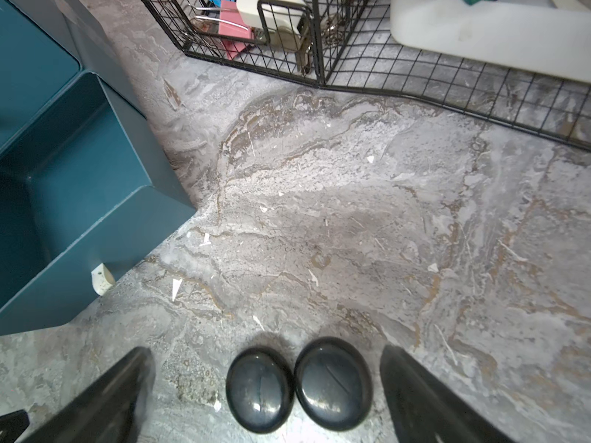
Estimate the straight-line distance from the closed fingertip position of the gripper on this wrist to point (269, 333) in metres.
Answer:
0.104

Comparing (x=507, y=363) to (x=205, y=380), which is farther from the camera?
(x=205, y=380)

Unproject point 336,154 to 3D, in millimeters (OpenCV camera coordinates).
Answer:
(33, -54, 215)

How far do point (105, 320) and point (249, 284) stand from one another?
156 millimetres

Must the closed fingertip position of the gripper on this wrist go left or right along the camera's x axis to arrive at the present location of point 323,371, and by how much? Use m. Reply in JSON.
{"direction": "right", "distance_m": 0.027}

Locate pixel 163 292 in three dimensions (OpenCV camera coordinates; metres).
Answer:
(-0.124, 0.062, 0.221)

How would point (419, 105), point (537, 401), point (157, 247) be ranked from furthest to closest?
1. point (157, 247)
2. point (419, 105)
3. point (537, 401)

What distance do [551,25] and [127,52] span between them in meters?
0.422

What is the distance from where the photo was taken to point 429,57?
21.5 centimetres

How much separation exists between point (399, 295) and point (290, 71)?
0.668 ft

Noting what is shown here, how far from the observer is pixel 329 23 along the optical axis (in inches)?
8.67

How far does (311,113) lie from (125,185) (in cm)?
21.5

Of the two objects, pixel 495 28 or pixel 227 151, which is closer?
pixel 495 28

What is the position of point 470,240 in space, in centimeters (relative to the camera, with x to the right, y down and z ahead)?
(11.6, 1.2, 18.1)

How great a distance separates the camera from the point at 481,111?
0.649 feet

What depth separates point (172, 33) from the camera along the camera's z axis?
0.938 ft

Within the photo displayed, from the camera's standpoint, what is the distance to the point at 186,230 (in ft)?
0.756

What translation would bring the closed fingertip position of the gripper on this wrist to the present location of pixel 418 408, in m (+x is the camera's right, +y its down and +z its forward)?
(0.047, 0.005, -0.013)

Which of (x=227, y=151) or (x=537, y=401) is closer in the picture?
(x=537, y=401)

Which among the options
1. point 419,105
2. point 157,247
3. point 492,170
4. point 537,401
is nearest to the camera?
point 537,401

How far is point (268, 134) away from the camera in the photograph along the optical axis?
0.235 metres

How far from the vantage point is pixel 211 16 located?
0.247 meters

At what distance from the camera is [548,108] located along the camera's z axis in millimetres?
189

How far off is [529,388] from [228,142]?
10.70 inches

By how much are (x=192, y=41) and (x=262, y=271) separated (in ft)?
0.833

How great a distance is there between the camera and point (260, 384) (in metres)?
0.168

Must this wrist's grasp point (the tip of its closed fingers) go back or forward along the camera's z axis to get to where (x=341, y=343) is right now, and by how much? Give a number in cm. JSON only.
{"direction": "forward", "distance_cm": 7.3}
